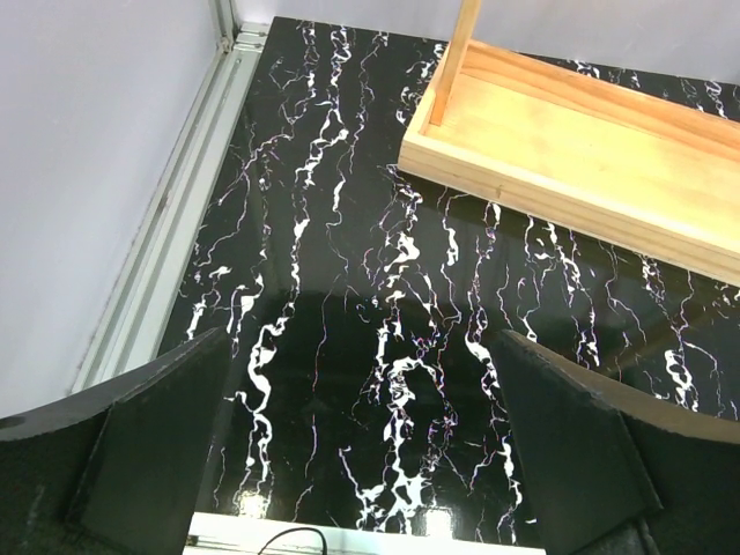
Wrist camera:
* **the spot at pixel (155, 216) depth from viewpoint:** 0.514 m.
* **can see the wooden rack:** Yes.
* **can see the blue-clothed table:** No.
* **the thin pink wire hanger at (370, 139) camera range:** Not in the image.
